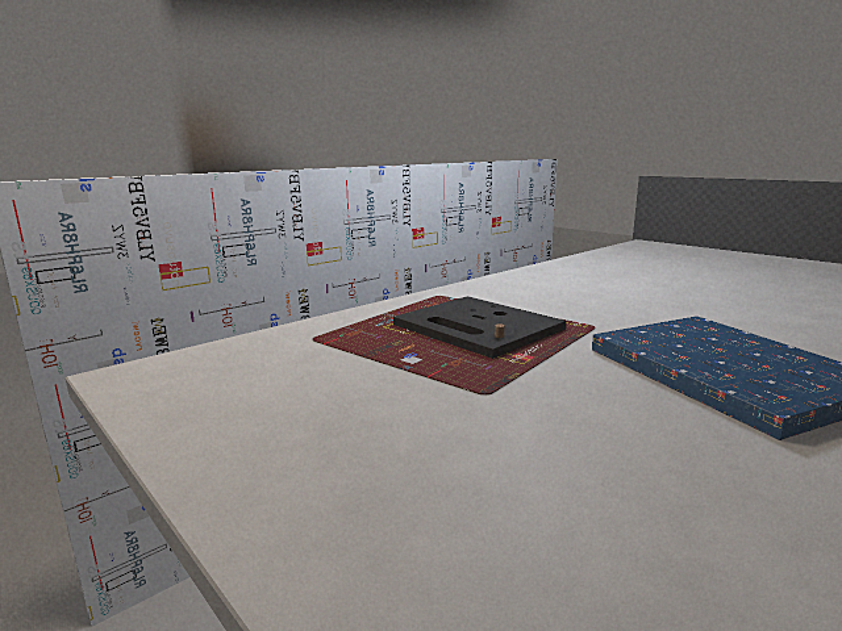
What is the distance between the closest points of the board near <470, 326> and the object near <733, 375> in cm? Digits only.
7
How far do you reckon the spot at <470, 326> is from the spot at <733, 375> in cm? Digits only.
33
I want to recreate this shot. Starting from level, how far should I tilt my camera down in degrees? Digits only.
17
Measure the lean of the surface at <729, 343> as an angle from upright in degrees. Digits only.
90
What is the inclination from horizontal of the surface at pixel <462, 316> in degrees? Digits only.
1
